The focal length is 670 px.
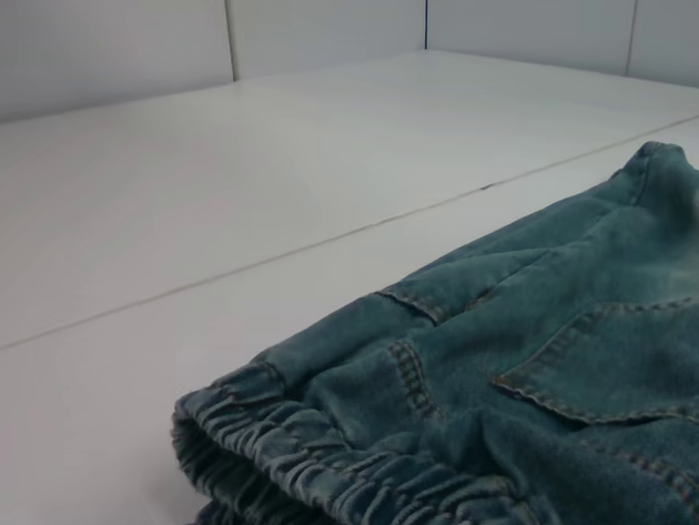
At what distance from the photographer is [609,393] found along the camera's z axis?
295mm

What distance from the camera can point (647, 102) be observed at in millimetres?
847

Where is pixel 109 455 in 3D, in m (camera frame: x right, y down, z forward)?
(-0.101, 0.082, 0.287)

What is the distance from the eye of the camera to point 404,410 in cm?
28.2

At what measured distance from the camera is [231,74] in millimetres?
1039

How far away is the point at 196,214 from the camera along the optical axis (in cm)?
54.4

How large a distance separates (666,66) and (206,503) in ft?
3.075

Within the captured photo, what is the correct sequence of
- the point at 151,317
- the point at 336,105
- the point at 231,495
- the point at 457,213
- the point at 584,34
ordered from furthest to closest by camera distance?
1. the point at 584,34
2. the point at 336,105
3. the point at 457,213
4. the point at 151,317
5. the point at 231,495

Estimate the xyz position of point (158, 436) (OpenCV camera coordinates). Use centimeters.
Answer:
(-8.4, 7.6, 29.7)

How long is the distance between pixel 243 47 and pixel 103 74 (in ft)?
0.723

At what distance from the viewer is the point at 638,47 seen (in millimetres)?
987

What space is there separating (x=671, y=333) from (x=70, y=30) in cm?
82.0

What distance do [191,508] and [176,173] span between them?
439 mm

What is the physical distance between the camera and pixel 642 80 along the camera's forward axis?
96.4cm

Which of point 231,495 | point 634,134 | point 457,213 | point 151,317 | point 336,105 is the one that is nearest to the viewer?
point 231,495

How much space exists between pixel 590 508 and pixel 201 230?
1.180ft

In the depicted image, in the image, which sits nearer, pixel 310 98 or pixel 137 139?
pixel 137 139

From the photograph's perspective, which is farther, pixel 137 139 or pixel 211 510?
pixel 137 139

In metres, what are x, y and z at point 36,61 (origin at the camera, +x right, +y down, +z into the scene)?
(-0.396, -0.254, 0.860)

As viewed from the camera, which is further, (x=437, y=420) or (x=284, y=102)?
(x=284, y=102)

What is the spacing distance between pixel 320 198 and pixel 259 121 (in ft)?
0.950

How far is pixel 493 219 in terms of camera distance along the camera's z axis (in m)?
0.521

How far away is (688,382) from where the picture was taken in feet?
0.968
